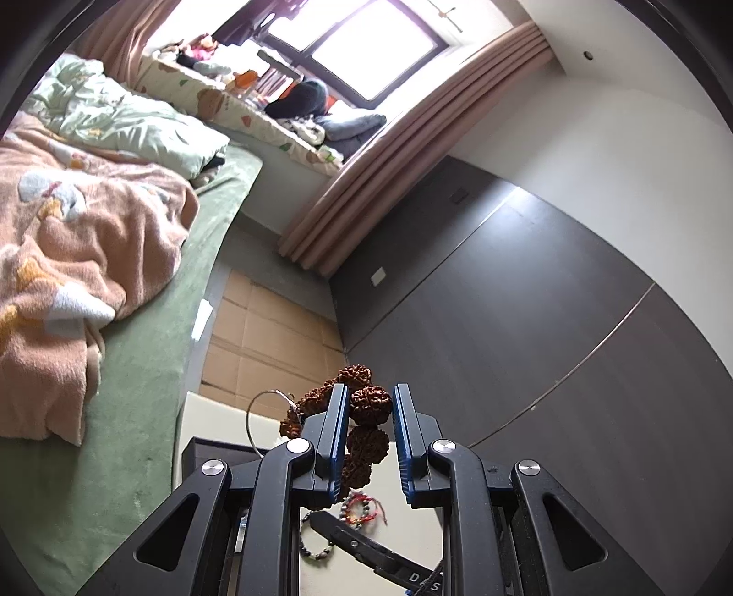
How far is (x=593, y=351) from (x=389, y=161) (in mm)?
1358

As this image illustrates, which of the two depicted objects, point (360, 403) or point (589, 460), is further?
point (589, 460)

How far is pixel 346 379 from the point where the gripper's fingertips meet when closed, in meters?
0.01

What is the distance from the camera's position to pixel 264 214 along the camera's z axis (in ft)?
5.18

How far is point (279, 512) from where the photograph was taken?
5.1 centimetres

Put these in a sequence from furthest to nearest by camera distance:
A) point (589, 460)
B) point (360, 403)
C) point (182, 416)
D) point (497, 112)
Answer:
point (497, 112), point (589, 460), point (182, 416), point (360, 403)

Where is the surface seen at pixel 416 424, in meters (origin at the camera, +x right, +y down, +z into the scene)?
(0.017, 0.037, 0.094)

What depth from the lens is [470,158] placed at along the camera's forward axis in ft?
4.46

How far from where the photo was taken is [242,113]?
1.12 m

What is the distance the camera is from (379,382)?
1.20m

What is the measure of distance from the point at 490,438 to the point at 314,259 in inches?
54.57

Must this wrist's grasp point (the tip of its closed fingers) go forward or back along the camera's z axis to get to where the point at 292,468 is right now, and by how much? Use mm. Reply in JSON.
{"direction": "back", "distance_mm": 60}

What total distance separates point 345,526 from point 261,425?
224 mm

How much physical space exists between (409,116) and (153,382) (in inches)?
62.52

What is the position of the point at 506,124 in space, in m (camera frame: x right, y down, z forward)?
(0.816, -1.145, 1.224)

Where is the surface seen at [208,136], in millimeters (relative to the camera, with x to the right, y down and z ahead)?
(-493, -562, 631)

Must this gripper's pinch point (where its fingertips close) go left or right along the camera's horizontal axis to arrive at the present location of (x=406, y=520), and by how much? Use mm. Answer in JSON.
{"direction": "right", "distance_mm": 64}

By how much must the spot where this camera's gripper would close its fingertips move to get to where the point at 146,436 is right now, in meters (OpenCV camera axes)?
(-0.241, 0.093, 0.085)

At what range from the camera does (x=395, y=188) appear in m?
1.53

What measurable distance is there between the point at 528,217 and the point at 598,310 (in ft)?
1.63

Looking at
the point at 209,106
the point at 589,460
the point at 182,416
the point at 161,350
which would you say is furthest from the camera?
the point at 209,106

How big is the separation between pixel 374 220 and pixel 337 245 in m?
0.28

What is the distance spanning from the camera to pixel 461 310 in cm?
104.1

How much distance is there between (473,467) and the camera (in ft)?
0.22

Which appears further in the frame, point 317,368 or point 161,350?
point 317,368

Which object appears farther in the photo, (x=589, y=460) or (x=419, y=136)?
(x=419, y=136)

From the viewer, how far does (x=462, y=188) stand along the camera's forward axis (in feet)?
4.33
